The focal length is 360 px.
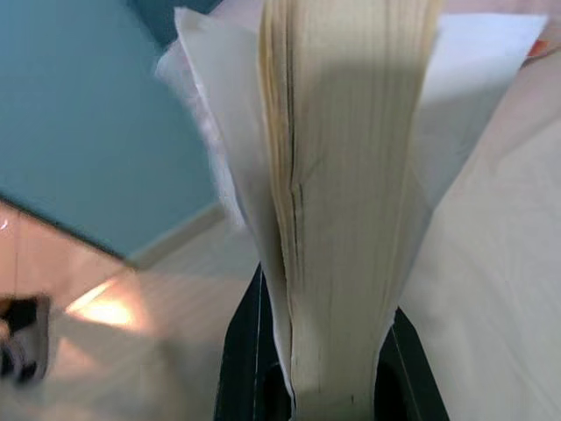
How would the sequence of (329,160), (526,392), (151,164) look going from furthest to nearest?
(151,164) > (526,392) > (329,160)

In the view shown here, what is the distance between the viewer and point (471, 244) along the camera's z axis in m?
0.292

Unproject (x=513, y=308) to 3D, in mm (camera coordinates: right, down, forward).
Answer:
(169, 76, 255)

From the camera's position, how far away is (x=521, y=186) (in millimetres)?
305

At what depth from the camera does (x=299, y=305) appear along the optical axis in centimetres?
6.3

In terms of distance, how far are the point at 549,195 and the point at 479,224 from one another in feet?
0.197

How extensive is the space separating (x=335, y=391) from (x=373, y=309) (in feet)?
0.058

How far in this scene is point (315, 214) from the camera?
6.1cm

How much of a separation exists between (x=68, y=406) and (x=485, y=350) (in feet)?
3.353

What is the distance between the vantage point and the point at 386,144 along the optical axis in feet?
0.198

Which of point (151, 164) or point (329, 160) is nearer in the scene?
point (329, 160)

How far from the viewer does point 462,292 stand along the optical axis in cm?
27.4

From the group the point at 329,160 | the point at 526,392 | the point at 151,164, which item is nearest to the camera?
the point at 329,160

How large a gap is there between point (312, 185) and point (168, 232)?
3.249ft

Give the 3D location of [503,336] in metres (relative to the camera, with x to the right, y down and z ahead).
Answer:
(0.157, 0.093, 0.248)

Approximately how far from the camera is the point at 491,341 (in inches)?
9.81

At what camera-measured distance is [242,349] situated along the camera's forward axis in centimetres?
6.5

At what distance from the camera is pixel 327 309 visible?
0.063 meters

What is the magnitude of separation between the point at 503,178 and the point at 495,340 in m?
0.145

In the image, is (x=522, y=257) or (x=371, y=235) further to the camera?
(x=522, y=257)

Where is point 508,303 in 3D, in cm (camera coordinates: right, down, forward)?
(16.7, 7.3, 25.8)

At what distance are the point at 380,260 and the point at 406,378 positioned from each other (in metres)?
0.021
